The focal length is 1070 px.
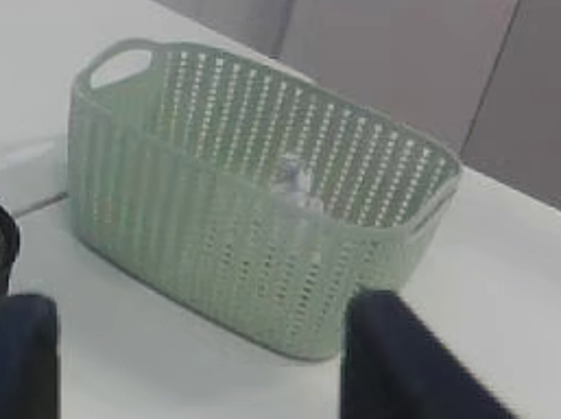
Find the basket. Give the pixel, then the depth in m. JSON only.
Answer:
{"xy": [258, 190], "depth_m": 0.528}

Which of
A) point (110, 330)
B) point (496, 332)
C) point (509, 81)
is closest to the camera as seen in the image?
point (110, 330)

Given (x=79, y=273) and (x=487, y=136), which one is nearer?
(x=79, y=273)

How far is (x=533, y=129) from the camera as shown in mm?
1858

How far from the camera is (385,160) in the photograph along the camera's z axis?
65.0 centimetres

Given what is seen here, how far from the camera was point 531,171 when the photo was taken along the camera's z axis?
1.885 meters

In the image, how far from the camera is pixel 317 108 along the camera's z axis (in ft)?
2.185

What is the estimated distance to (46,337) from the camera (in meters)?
0.108

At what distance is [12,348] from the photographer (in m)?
0.102

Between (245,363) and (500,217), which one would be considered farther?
(500,217)

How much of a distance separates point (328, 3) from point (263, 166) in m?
1.346

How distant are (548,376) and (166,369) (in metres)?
0.226

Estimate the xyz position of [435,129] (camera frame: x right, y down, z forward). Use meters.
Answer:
(0.278, -0.145, 1.963)

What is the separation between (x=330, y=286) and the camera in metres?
0.546

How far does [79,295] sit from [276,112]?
0.590 feet

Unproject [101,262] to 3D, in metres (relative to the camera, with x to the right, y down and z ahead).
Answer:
(-0.101, 0.030, 0.604)

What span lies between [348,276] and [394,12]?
4.715 feet

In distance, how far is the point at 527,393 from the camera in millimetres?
615
